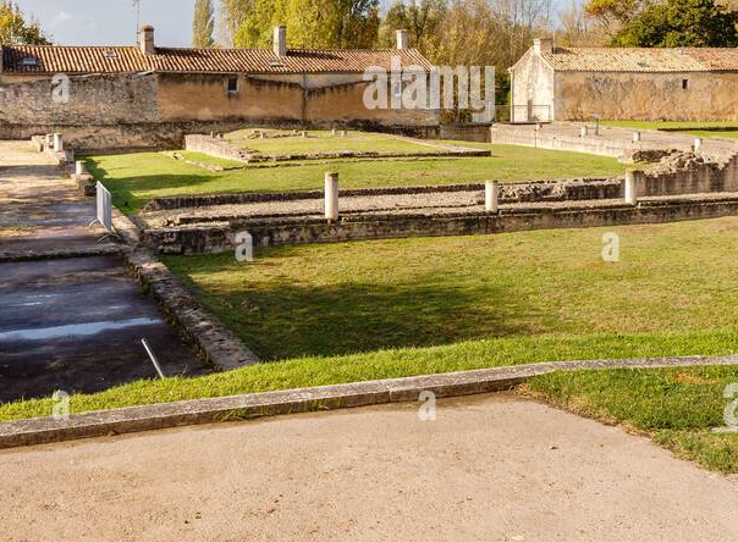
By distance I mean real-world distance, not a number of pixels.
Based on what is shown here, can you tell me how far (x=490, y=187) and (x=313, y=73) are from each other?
29.7m

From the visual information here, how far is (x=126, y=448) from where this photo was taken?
6.14 meters

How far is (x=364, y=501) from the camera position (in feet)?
17.2

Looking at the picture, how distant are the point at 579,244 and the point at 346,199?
6283 millimetres

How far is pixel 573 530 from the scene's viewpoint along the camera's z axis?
192 inches

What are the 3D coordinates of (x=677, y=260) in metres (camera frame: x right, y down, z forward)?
(4.78, -0.16, 15.11)

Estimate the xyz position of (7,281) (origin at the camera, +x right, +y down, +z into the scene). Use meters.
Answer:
(-4.88, 0.11, 13.82)

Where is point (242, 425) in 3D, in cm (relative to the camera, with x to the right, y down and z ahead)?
(-80, 97, 656)

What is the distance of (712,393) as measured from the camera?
6932 millimetres

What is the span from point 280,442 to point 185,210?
14952mm

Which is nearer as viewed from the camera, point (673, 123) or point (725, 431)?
point (725, 431)

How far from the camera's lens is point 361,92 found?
47.3 metres

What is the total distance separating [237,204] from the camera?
2156cm

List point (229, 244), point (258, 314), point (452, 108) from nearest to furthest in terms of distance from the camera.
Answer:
point (258, 314) < point (229, 244) < point (452, 108)

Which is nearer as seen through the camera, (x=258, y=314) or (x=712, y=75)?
(x=258, y=314)

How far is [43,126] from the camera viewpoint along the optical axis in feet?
145

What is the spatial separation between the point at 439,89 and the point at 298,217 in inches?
1346

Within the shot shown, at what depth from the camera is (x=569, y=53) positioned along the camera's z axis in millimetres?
51170

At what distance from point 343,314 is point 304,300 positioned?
95 cm

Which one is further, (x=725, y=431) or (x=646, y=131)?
(x=646, y=131)

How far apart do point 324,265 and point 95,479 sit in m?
9.48

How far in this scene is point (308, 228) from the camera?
16870mm

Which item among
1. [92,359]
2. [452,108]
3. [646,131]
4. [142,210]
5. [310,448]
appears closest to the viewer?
[310,448]
